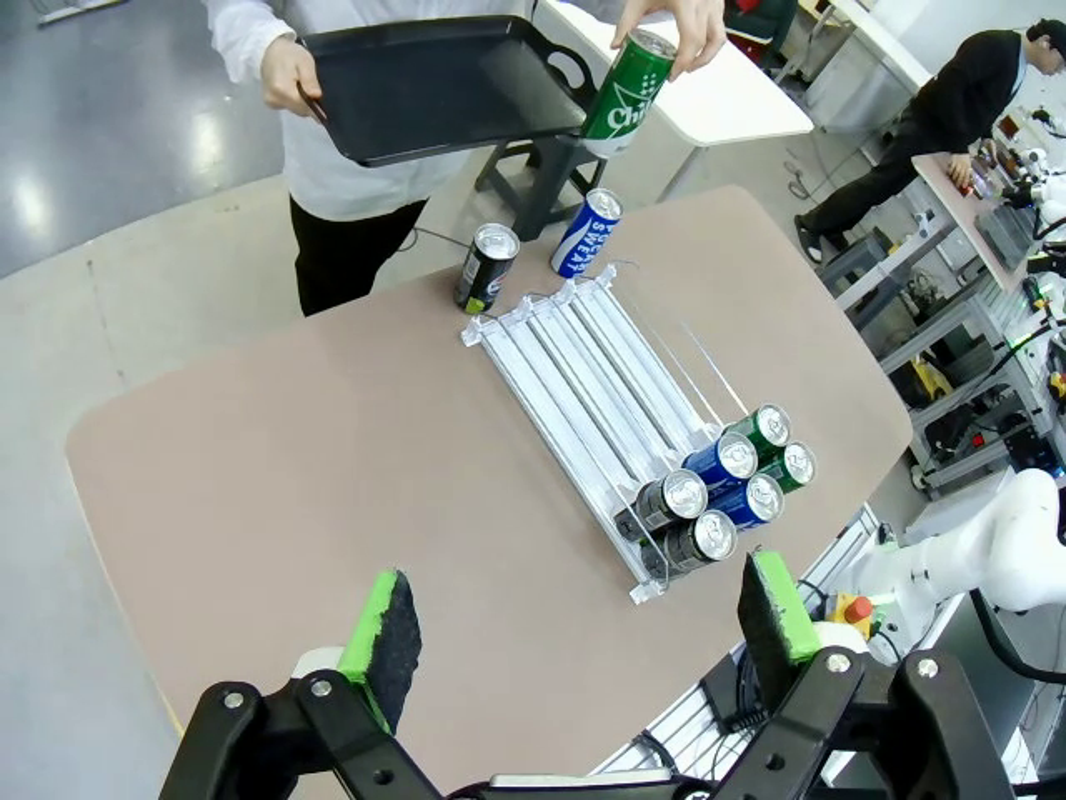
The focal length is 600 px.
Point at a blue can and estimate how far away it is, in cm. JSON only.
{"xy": [727, 462], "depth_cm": 60.0}
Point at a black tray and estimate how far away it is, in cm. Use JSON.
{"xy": [435, 100], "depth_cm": 65.4}
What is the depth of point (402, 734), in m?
0.518
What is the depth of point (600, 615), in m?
0.638
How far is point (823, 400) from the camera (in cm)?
90.9
